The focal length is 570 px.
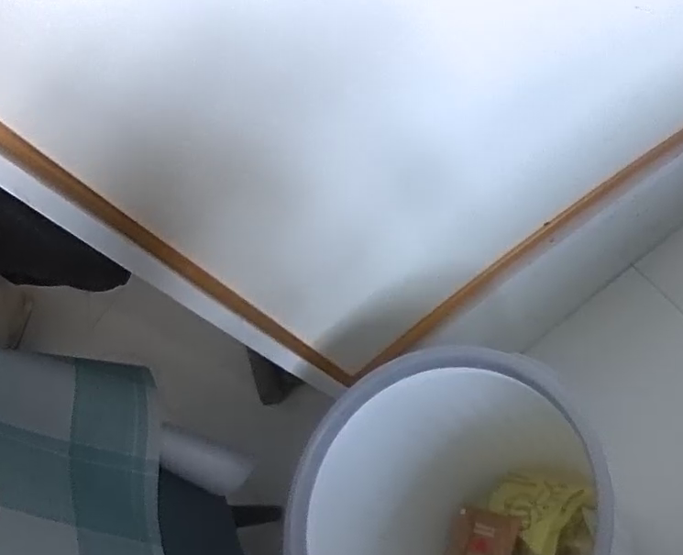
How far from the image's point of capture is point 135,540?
37.1 cm

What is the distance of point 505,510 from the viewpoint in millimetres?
386

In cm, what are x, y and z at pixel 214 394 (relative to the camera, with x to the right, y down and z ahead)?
(-18.1, 15.5, 77.1)

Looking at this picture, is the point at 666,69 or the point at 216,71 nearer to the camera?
the point at 216,71

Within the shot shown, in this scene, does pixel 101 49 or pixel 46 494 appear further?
pixel 46 494

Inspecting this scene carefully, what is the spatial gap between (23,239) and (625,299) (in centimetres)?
52.3

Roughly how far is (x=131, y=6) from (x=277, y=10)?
0.071 metres

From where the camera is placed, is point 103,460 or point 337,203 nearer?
point 337,203

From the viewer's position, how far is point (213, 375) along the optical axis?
0.794m

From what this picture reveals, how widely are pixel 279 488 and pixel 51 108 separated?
0.494 m

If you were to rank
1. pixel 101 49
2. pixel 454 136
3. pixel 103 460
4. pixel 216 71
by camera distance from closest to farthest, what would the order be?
pixel 101 49, pixel 216 71, pixel 454 136, pixel 103 460

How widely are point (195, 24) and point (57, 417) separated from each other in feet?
0.967

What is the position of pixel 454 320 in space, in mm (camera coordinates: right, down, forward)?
(87, 33, 433)

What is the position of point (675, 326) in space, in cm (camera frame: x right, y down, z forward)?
(28.1, 3.0, 42.2)

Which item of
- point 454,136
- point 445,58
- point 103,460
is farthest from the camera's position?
point 103,460

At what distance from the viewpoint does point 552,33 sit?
1.023 ft

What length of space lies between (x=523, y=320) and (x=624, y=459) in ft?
0.477

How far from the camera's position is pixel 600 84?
1.134ft

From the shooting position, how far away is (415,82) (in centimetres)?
31.1

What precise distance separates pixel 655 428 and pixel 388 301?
234 mm

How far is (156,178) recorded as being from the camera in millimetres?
295

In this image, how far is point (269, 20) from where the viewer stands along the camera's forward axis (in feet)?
0.869

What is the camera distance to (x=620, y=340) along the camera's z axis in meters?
0.446
